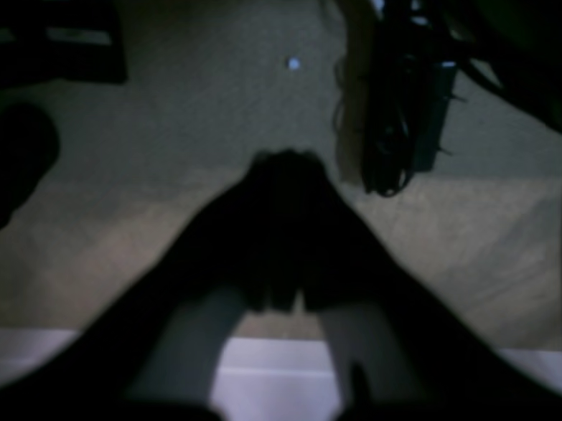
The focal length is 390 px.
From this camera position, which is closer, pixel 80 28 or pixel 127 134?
pixel 80 28

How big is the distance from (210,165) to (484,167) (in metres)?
0.530

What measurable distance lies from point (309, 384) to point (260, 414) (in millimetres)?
155

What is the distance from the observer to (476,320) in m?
1.058

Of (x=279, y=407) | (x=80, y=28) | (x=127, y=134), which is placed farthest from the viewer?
(x=279, y=407)

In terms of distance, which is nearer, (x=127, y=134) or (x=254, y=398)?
(x=127, y=134)

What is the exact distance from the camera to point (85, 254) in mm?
945

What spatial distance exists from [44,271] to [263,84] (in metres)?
0.766

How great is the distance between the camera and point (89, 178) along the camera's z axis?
0.795 m

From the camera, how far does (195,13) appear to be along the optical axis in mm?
584

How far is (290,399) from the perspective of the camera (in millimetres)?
1080

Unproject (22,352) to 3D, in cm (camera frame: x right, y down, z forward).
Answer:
(-75.8, 41.6, 114.0)

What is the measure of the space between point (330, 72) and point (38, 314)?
3.491 ft

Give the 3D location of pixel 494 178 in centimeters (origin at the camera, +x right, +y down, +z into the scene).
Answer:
(42.0, -6.3, 76.9)

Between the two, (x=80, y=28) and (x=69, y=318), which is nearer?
(x=80, y=28)

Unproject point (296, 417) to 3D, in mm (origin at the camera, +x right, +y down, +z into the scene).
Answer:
(40, 555, 1061)

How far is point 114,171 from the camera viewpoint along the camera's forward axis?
781mm

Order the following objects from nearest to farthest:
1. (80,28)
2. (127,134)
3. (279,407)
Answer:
(80,28) → (127,134) → (279,407)

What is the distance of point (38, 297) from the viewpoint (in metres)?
1.072

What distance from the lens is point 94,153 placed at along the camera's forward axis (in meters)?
0.756

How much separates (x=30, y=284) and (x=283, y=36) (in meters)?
0.928

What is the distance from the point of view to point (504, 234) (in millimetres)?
860

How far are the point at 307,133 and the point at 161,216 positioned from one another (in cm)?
37.3
